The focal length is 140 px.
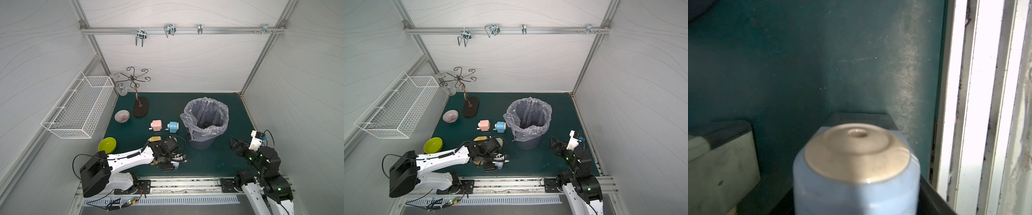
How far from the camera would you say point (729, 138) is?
11.3 cm

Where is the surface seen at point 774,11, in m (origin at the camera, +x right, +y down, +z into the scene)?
(-0.074, -0.077, 0.118)

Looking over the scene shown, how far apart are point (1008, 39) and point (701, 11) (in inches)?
10.18

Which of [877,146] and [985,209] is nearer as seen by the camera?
[877,146]

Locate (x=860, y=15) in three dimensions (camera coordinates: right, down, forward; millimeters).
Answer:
(0, -73, 116)

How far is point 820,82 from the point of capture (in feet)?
0.42

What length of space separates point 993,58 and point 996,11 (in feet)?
0.12

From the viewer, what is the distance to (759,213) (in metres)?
0.15

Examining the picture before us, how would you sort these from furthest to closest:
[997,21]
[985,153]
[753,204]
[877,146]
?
[753,204], [985,153], [997,21], [877,146]

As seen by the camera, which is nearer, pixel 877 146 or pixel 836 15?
pixel 877 146

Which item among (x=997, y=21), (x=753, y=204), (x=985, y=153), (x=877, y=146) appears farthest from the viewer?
(x=753, y=204)

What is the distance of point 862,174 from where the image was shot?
2.35 inches

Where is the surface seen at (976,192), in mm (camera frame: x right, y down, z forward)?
(111, 75, 139)

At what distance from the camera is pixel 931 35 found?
0.12 metres

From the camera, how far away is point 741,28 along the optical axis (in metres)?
0.12

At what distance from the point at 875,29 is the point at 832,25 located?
36 millimetres

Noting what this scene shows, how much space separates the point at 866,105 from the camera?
12.9 centimetres

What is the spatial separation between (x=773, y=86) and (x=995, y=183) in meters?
0.22

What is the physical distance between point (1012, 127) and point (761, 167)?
236 mm

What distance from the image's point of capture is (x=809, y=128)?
0.444 feet

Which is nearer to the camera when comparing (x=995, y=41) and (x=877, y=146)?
(x=877, y=146)

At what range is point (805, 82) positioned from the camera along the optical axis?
0.13 m

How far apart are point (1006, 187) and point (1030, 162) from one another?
0.03m
